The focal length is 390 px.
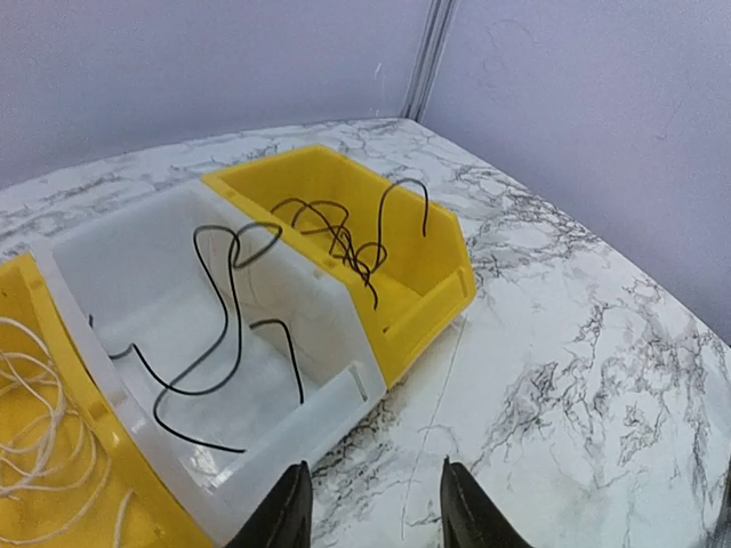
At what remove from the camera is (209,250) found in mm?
239

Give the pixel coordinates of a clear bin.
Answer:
(343, 377)

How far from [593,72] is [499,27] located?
18.7cm

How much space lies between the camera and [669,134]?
1.345 feet

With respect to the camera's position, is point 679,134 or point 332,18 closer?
point 679,134

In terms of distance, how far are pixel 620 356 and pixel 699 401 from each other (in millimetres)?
114

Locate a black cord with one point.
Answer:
[223, 331]

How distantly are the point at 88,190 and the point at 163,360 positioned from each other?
0.856 ft

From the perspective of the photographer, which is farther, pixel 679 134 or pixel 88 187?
pixel 679 134

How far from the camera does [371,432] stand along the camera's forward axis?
217mm

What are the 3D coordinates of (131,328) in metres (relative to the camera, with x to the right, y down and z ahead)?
(-0.164, 0.032, 0.227)

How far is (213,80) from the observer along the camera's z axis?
1.482 ft

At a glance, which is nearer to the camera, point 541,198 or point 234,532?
point 234,532

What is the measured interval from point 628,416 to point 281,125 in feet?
1.984

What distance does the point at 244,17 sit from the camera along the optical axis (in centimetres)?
41.8

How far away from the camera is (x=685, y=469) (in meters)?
0.222

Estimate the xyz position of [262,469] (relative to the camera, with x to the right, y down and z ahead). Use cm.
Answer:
(-4.8, 8.1, 14.9)

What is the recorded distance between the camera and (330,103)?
2.004 ft

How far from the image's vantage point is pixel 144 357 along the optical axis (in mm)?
213
